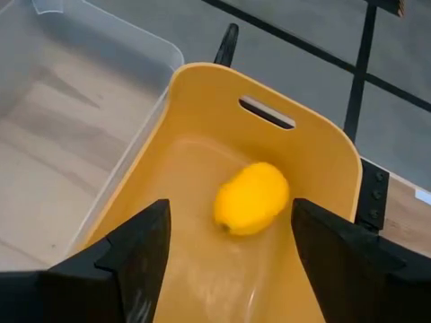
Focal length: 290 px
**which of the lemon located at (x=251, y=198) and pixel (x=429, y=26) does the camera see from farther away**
pixel (x=429, y=26)

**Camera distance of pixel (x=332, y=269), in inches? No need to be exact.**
3 in

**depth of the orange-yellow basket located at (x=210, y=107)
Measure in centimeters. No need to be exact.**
23 cm

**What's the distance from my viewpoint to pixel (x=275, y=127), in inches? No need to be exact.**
9 in

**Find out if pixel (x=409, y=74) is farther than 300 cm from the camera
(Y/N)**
N

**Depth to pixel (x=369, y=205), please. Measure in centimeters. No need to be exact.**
26 cm

